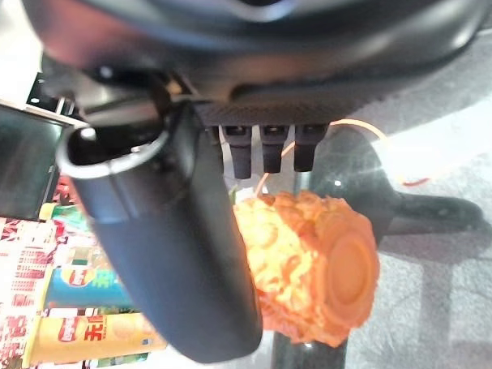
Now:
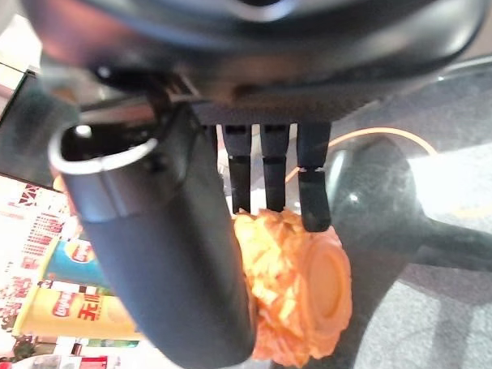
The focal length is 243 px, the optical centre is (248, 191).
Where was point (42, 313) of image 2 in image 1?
[49, 341]
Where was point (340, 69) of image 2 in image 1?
on the gripper
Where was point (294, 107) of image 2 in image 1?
on the gripper
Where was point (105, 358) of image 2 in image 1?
out of view
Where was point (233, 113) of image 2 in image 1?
on the gripper
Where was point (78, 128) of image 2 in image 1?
on the gripper
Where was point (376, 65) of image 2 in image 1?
on the gripper
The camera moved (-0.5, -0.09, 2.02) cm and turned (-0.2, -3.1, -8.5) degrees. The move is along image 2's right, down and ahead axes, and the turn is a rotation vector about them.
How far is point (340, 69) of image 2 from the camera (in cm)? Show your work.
Match in image 1: it moves with the camera, so can't triangulate
Depth ≈ 4.7 cm
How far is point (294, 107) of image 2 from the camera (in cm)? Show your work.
Match in image 1: it moves with the camera, so can't triangulate
Depth ≈ 6.6 cm
